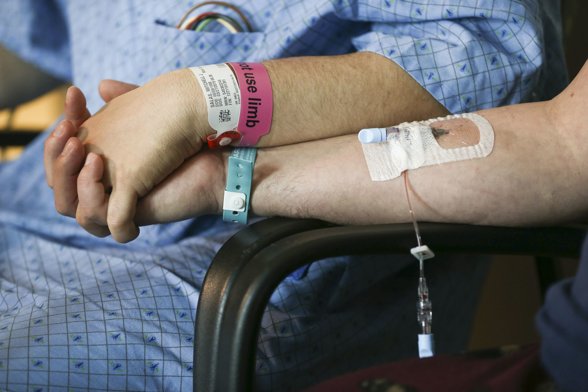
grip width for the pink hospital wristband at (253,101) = 25 mm
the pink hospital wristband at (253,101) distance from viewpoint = 415 mm
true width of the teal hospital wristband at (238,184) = 19 mm
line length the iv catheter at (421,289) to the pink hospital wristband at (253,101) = 188 mm
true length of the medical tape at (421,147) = 95 mm
